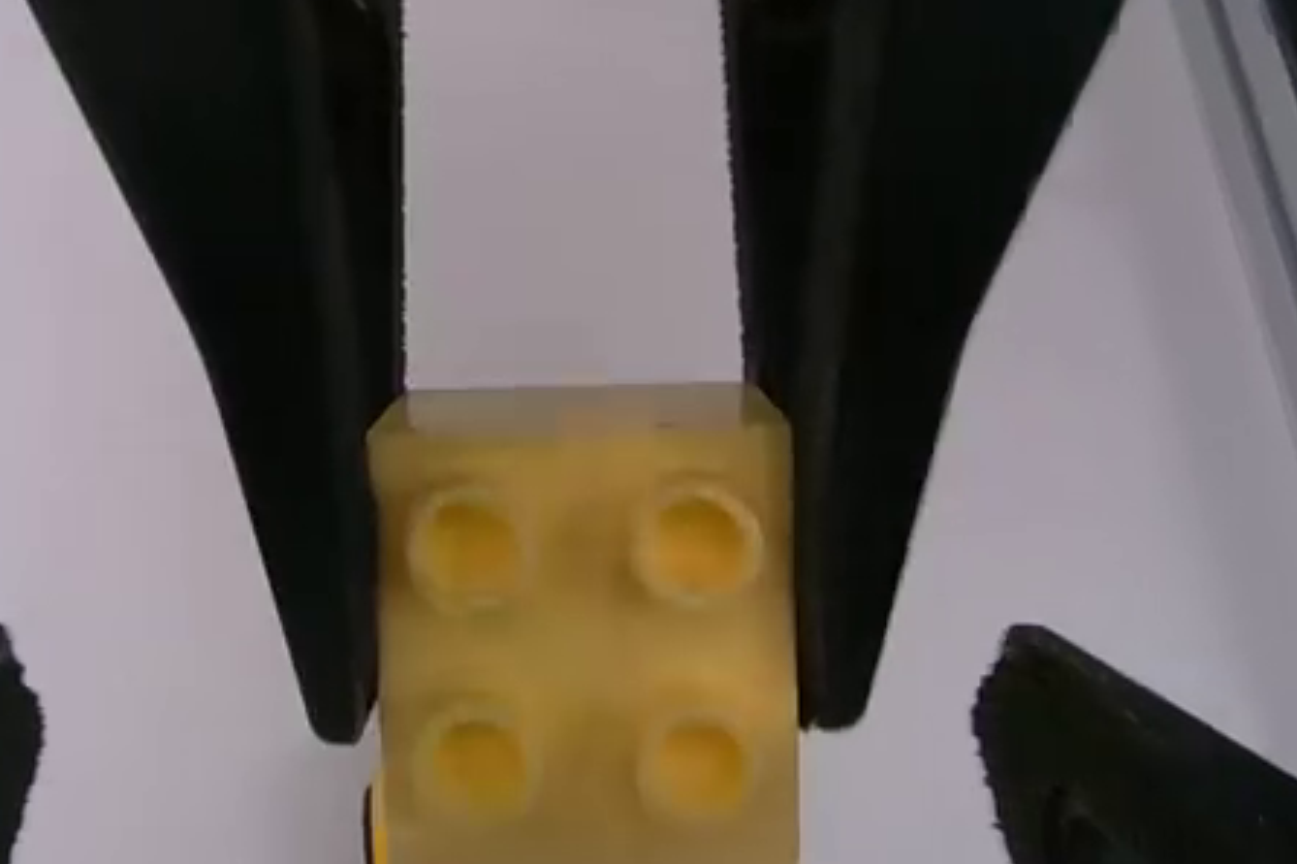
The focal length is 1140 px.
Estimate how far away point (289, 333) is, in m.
0.07
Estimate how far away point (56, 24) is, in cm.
6.5
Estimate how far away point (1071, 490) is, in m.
0.32
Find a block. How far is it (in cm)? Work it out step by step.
Location: (585, 658)
Edge pixels: (378, 676), (794, 673)
Size in pixels = √((794 − 378)² + (676 − 673)²) = 416 px
Actual size ≈ 3.1 cm
Distance from the camera = focal length × actual size / size in pixels = 1140 × 3.1 / 416 = 8.5 cm
